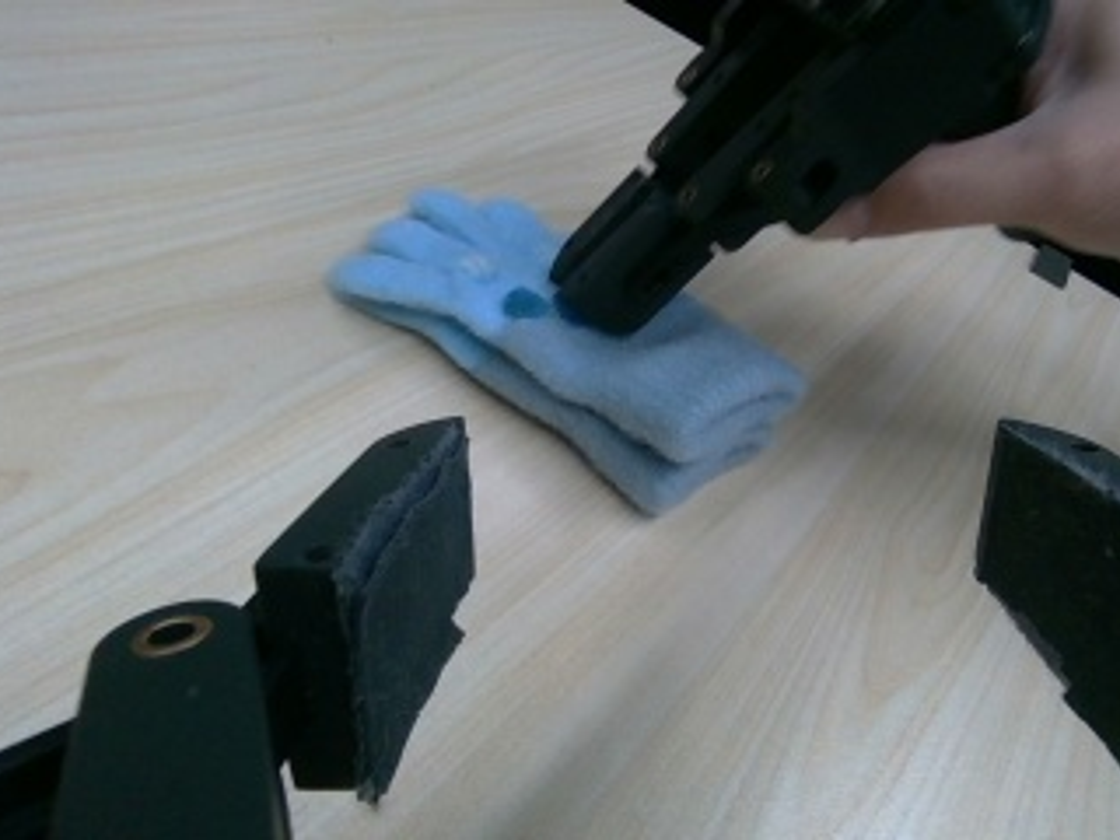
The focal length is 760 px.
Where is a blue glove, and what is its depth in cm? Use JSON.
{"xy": [670, 397], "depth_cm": 19.0}
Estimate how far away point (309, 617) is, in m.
0.07
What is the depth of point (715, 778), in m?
0.16
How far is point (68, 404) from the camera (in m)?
0.17
